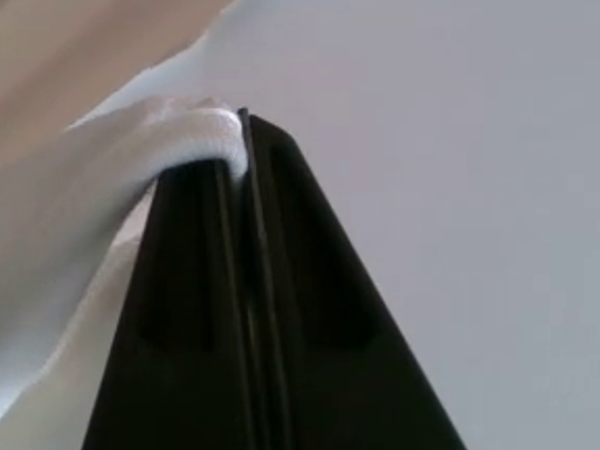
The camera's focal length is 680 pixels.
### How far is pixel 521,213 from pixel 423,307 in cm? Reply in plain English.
It's about 13.1cm.

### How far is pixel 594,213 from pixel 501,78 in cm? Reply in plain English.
It's about 16.4cm.

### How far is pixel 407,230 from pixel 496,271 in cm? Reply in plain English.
It's about 9.5cm.

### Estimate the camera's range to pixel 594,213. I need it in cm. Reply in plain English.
66.4cm, roughly.

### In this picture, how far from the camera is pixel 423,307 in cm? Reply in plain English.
I'd say 72.0cm.

